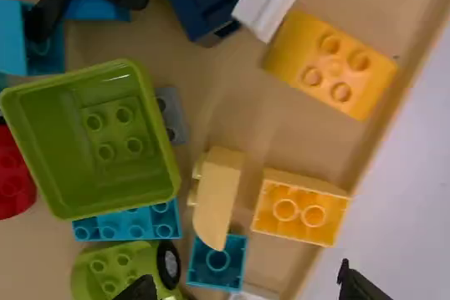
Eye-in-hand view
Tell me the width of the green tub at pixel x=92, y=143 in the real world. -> 0.065 m
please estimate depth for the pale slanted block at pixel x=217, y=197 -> 0.165 m
